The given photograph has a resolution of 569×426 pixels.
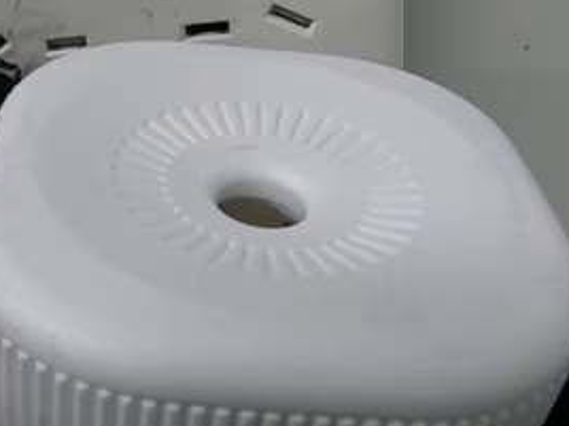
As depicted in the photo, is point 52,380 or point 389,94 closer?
point 52,380

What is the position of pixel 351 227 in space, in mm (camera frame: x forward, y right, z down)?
(79, 6, 1)

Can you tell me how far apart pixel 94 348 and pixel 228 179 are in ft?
0.092

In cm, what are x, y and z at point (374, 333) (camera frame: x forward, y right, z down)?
(6.7, 0.7, 1.0)

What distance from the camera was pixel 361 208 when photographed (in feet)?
0.269

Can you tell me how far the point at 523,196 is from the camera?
86 mm

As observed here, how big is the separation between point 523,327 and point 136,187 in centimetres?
3.5

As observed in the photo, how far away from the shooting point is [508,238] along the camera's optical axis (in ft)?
0.264

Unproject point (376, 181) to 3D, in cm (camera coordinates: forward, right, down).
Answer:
(8.6, 0.9, -0.3)

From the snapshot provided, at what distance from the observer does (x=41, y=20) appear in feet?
0.446

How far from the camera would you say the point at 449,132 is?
9.4cm

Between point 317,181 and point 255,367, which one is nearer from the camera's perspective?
point 255,367

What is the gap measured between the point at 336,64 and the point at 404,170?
2.1 centimetres

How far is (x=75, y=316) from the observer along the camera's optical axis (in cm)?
6.1

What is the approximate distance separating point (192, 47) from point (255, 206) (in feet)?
0.086

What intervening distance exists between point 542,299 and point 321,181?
2.4 centimetres

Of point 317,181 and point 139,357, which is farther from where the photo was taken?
point 317,181

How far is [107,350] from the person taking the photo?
60 millimetres

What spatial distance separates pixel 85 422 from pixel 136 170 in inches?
1.04

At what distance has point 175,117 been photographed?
8.8 cm

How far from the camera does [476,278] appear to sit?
0.246ft
